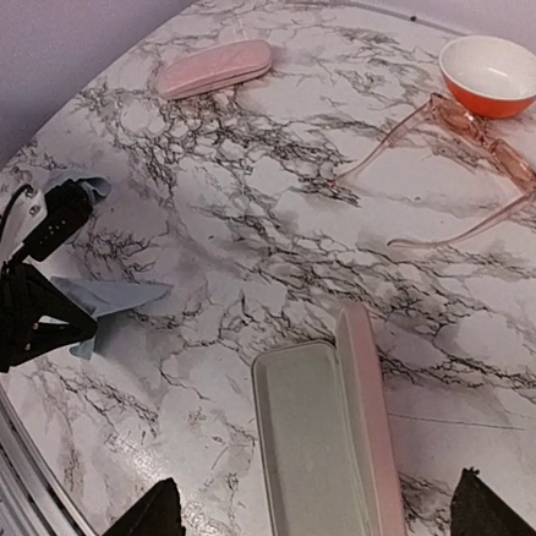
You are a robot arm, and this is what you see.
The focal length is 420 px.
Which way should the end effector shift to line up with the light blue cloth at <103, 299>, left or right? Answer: Left
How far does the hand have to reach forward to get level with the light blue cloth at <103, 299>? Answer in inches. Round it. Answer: Roughly 11 inches
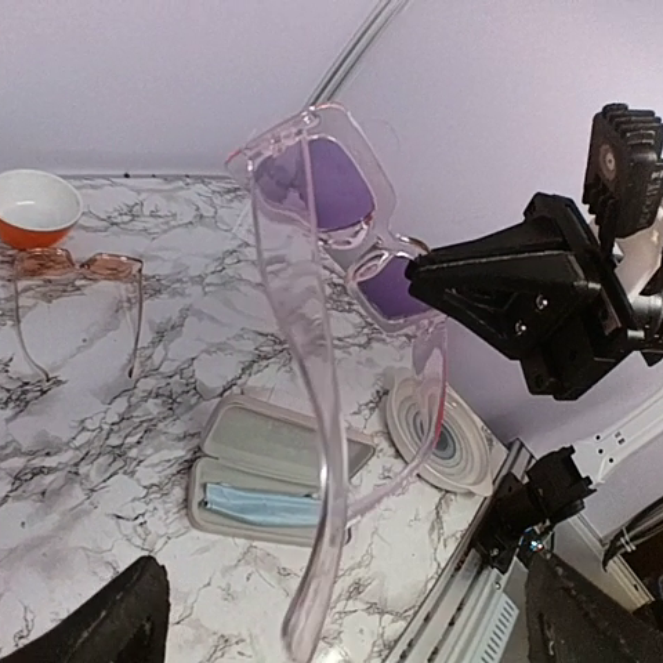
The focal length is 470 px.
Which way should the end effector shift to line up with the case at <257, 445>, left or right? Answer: Left
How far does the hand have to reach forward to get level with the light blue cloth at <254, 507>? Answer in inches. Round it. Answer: Roughly 9 inches
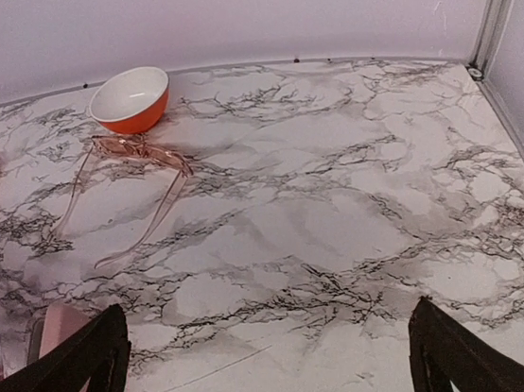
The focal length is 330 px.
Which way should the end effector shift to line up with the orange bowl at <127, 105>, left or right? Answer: Left
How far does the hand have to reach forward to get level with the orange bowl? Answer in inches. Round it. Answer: Roughly 15 inches
